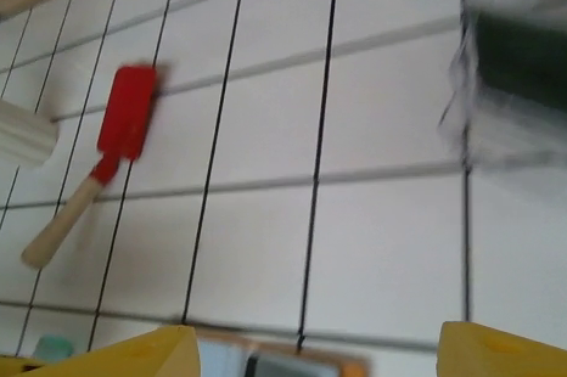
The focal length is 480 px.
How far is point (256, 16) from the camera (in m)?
0.41
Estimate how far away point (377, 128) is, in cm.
31.4
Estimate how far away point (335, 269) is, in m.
0.30
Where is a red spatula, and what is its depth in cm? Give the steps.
Position in the image: (125, 123)
Edge pixels: (54, 254), (152, 67)
Apparent span = √((152 − 54)² + (254 − 67)²) = 211 px
Real span ≈ 18.7 cm
Depth = focal length × real span / apparent span = 480 × 18.7 / 211 = 42.5 cm
